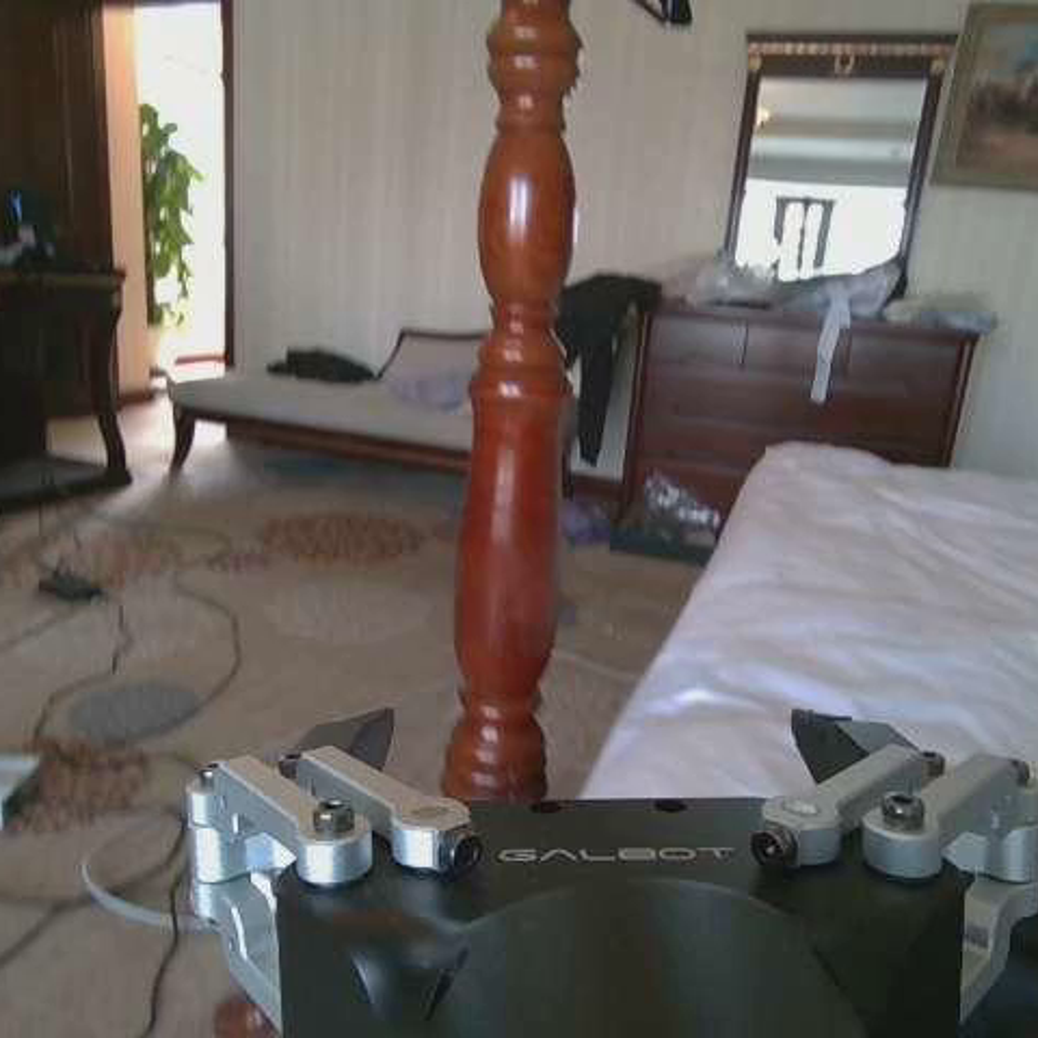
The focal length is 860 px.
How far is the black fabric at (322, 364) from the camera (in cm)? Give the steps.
Physical size: about 42.4 cm
Edge pixels: (281, 359), (373, 372)
Apparent size = sqrt((373 - 281)^2 + (372 - 359)^2) = 93 px
Distance = focal length * physical size / apparent size = 860 * 42.4 / 93 = 392.1 cm
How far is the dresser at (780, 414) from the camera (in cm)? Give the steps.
Physical size: about 111.2 cm
Edge pixels: (639, 400), (953, 432)
Apparent size = sqrt((953 - 639)^2 + (432 - 400)^2) = 316 px
Distance = focal length * physical size / apparent size = 860 * 111.2 / 316 = 302.6 cm
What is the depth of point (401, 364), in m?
3.856
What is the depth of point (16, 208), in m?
2.824
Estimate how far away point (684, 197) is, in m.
3.461
